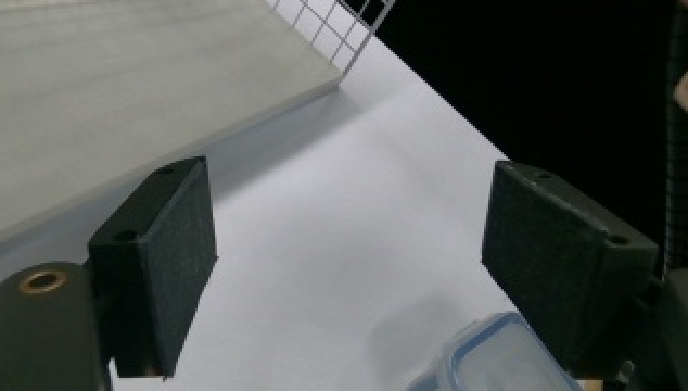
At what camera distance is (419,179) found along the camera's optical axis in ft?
1.384

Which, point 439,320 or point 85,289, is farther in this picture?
point 439,320

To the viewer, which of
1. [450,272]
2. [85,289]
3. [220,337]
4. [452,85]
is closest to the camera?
[85,289]

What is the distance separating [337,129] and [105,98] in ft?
0.615

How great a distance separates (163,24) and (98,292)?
32.4 cm

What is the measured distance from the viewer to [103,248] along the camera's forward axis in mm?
71

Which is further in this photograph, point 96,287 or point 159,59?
point 159,59

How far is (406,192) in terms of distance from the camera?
1.311ft

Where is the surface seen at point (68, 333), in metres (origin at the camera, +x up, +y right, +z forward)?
(-0.018, -0.035, 0.058)

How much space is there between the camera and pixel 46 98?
0.253 metres

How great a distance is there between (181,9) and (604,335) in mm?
379

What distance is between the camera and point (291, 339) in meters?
0.259

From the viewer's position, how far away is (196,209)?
96 mm

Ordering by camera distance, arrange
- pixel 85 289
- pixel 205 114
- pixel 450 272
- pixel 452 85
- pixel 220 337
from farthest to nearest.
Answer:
1. pixel 452 85
2. pixel 450 272
3. pixel 205 114
4. pixel 220 337
5. pixel 85 289

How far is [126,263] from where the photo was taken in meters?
0.071

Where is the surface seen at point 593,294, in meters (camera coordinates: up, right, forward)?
(-0.016, 0.041, 0.079)

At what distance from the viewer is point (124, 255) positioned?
7.1 centimetres

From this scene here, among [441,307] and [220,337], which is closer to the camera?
[220,337]

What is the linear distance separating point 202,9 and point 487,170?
31.4 centimetres

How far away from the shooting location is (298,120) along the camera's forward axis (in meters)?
0.383

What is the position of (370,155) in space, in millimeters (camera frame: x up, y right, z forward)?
(34, 21, 404)

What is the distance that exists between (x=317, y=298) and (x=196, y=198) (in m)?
0.200

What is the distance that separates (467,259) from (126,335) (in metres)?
0.341
